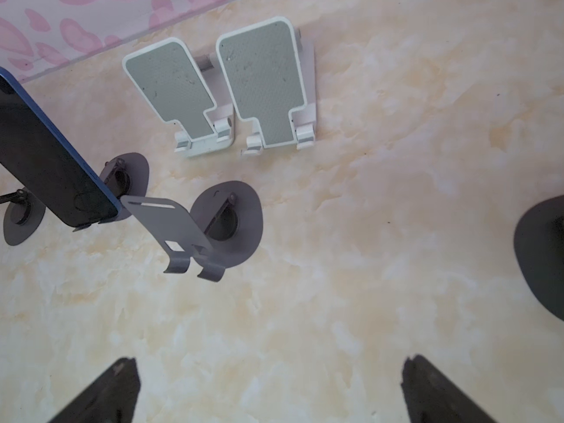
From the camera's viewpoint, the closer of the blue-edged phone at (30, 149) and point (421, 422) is point (421, 422).
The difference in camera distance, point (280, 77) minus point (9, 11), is -178 mm.
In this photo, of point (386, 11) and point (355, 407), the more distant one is point (386, 11).
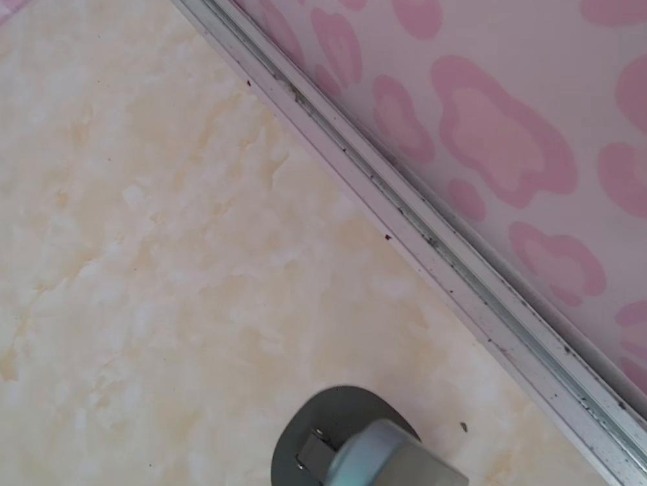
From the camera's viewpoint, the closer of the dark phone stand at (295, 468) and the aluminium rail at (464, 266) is the dark phone stand.
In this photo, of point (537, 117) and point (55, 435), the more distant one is point (55, 435).
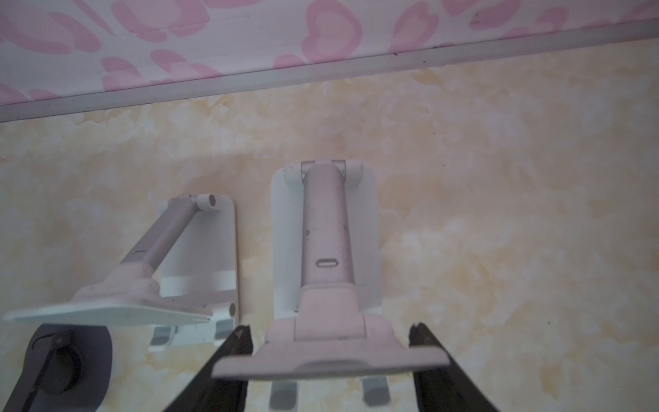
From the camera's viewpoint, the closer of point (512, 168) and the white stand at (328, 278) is the white stand at (328, 278).
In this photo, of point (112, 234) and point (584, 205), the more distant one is point (112, 234).
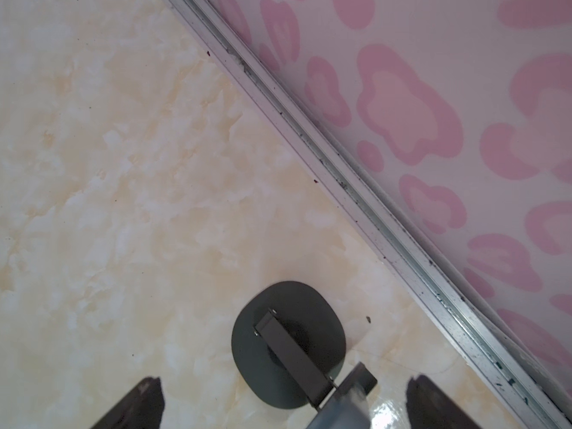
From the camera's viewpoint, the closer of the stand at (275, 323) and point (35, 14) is the stand at (275, 323).
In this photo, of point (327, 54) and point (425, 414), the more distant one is point (327, 54).
